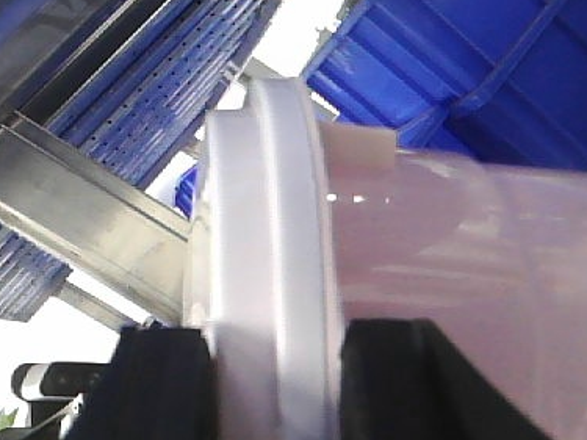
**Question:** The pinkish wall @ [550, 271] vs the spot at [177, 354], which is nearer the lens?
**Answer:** The spot at [177, 354]

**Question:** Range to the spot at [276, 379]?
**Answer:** About 10.5 centimeters

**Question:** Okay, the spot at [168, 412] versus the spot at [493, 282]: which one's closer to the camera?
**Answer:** The spot at [168, 412]

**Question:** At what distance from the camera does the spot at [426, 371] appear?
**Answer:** About 9.7 centimeters

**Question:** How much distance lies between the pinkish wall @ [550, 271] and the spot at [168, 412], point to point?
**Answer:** About 8.2 centimeters

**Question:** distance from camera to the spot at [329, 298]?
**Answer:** About 11.1 centimeters

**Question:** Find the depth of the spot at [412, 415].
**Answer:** About 9.0 centimeters

